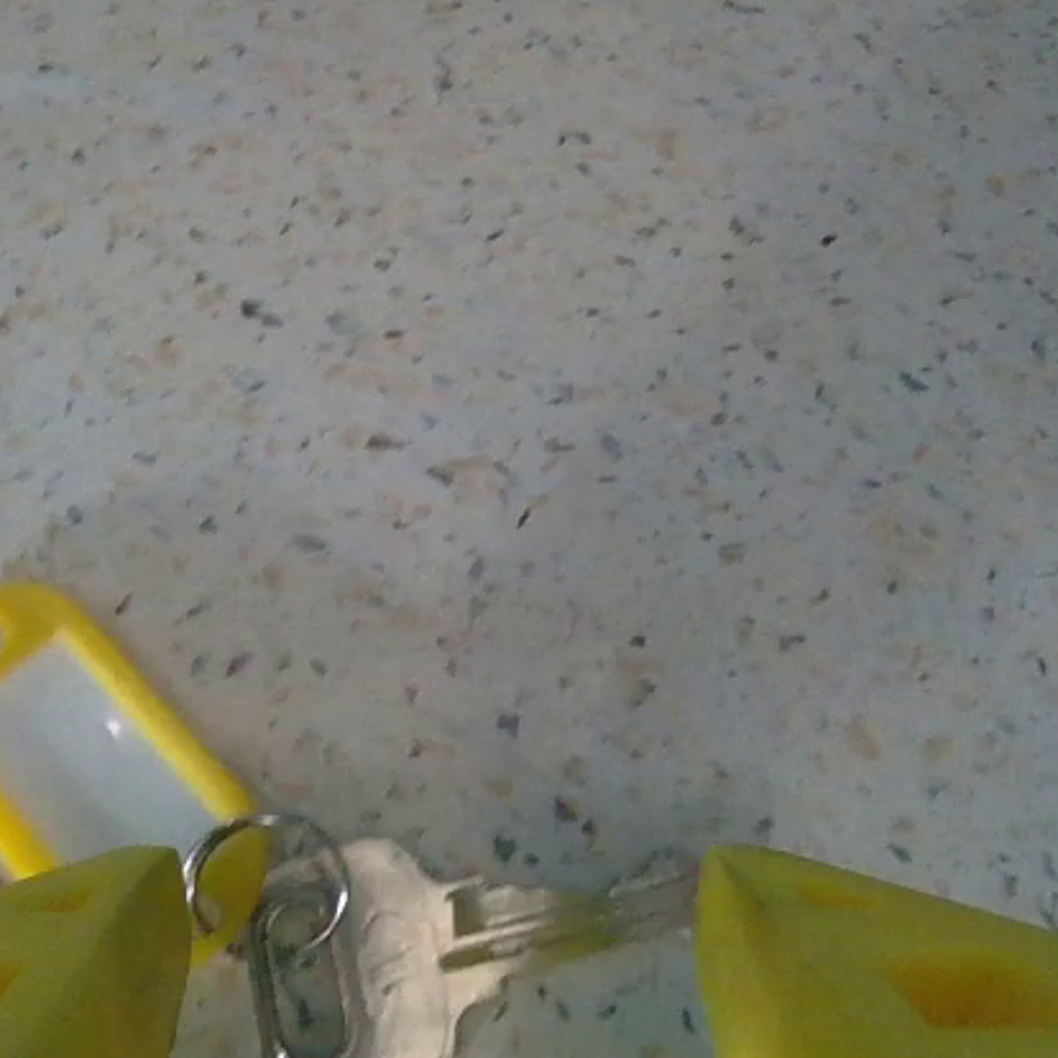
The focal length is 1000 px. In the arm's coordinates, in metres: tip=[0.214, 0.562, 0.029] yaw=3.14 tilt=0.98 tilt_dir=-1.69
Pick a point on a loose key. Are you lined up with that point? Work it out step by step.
Loose key: pixel (384, 974)
Going straight down, the gripper lands at: (417, 916)
Offset right in the image ≈ -0.003 m
Offset up in the image ≈ -0.006 m
Image right, in the arm's axes = (cos(yaw), sin(yaw)) = (cos(3.14), sin(3.14)) = (-1.000, 0.002)
Image up, in the arm's axes = (-sin(yaw), cos(yaw)) = (-0.002, -1.000)
Move = offset right · image right + offset up · image up = -0.003 · (-1.000, 0.002) + (-0.006) · (-0.002, -1.000) = (0.003, 0.006) m
New position = tip + move = (0.214, 0.562) + (0.003, 0.006) = (0.217, 0.568) m
Distance to move = √(0.003² + 0.006²) = 0.007 m
Lined up (within 0.02 m)? 0.007 < 0.02, so yes
